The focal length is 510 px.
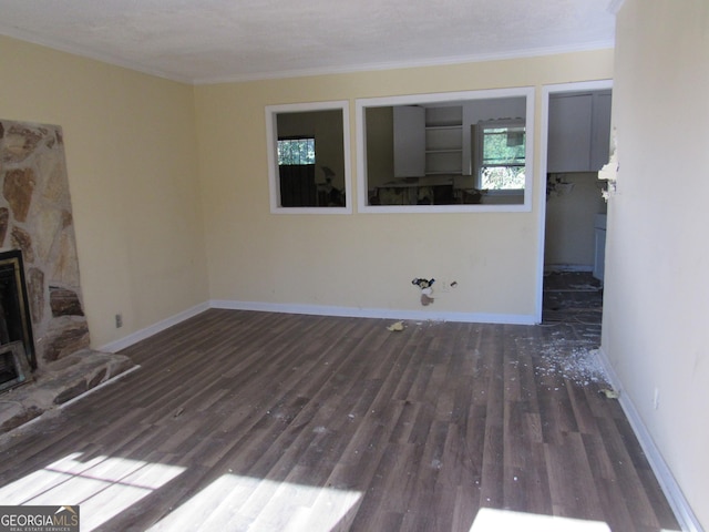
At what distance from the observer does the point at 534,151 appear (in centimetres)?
460

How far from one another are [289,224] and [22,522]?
3641 millimetres

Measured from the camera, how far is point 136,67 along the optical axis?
458 cm

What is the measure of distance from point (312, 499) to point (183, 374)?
193 cm

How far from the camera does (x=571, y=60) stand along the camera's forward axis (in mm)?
4402

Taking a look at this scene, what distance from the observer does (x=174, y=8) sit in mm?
3119

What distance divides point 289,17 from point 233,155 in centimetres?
234

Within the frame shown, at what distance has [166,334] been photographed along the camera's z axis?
16.0ft

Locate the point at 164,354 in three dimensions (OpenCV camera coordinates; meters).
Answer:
(-1.62, 0.75, 4.32)

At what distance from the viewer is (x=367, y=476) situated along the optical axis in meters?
2.47

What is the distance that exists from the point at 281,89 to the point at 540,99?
2.52 m

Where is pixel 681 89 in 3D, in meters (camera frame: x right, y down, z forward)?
(1.42, -0.77, 2.20)

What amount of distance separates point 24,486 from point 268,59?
370 cm

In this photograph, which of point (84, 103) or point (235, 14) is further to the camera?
point (84, 103)

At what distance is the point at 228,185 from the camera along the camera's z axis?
18.2 ft

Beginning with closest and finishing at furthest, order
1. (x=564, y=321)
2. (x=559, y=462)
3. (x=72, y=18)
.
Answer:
(x=559, y=462) < (x=72, y=18) < (x=564, y=321)

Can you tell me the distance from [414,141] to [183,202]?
3270mm

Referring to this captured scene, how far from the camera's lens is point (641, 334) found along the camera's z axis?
2779 millimetres

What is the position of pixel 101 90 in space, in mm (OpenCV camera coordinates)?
(-2115, -1467, 4223)

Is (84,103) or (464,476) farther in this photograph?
(84,103)

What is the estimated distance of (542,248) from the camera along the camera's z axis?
4.75m

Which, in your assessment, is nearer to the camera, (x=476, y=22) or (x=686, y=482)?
(x=686, y=482)

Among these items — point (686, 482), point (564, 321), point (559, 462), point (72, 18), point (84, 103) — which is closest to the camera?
point (686, 482)
